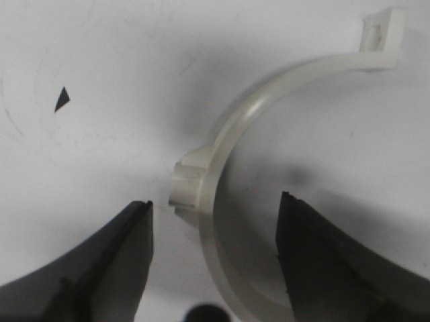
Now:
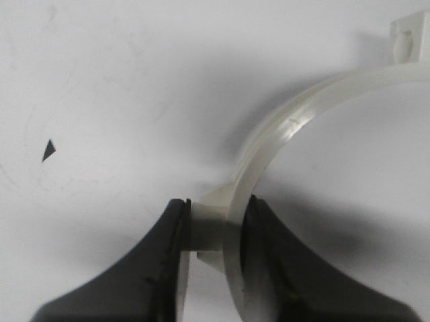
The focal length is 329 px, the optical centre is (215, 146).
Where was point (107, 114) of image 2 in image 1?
[128, 63]
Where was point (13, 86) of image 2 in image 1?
[23, 24]
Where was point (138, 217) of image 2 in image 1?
[158, 178]
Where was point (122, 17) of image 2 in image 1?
out of view
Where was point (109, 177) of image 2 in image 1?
[128, 133]
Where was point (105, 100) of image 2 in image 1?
[128, 47]
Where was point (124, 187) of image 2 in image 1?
[144, 145]
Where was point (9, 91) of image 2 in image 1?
[19, 30]
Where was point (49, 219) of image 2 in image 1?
[60, 175]
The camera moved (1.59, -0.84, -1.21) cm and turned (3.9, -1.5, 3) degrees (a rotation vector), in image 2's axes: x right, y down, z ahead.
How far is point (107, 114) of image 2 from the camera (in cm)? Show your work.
Match in image 1: (128, 63)
Lens distortion: small
Without the rotation = (128, 63) rotated by (-3.9, 1.5, -3) degrees = (135, 91)
Shift in x = 135 − 107 = 28 px
Pixels from centre = 135 − 215 = -80 px
Depth = (focal length × move right − pixels from centre × move ahead) ÷ shift = (329 × 1.59 − (-80) × (-1.21)) ÷ 28 = (523.11 − 96.8) ÷ 28 = 426.31 ÷ 28 = 15.2 cm
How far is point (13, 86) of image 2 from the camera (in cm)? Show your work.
Match in image 1: (23, 24)
Lens distortion: small
Without the rotation = (23, 24) rotated by (-3.9, 1.5, -3) degrees = (33, 60)
Shift in y = 60 − 86 = -26 px
Pixels from centre = 60 − 146 = -86 px
Depth = (focal length × move down − pixels from centre × move ahead) ÷ shift = (329 × (-0.84) − (-86) × (-1.21)) ÷ (-26) = (-276.36 − 104.06) ÷ (-26) = -380.42 ÷ (-26) = 14.6 cm
